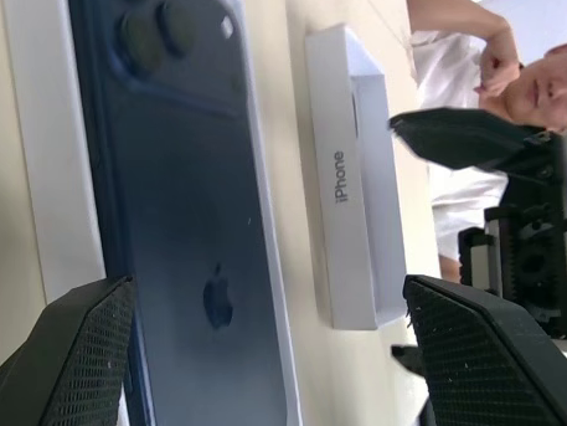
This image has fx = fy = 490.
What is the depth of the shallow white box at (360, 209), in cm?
28.9
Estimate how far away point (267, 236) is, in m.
0.183
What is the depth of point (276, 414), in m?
0.178
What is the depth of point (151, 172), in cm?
12.5
